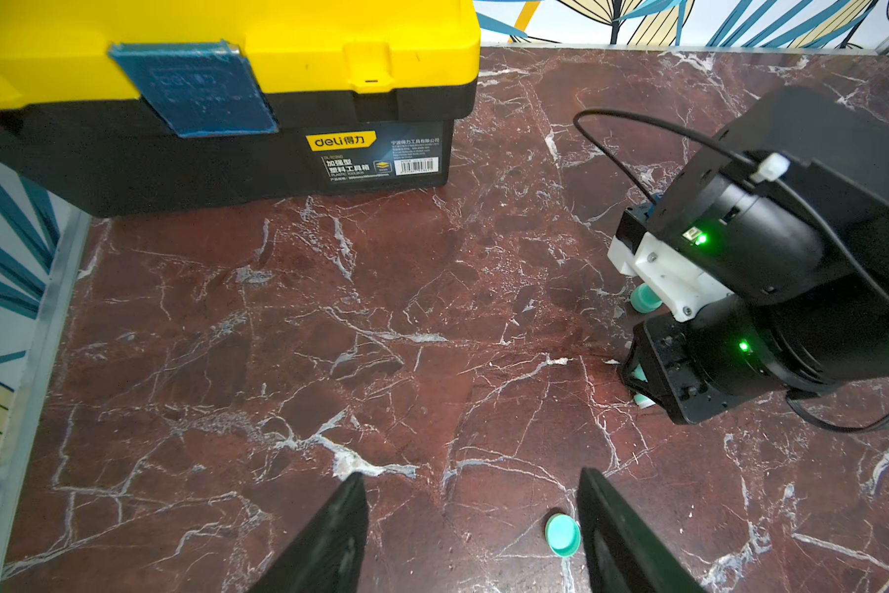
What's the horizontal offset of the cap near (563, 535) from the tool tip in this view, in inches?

2.8 in to the right

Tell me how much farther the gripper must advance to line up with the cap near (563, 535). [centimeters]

9.3 cm

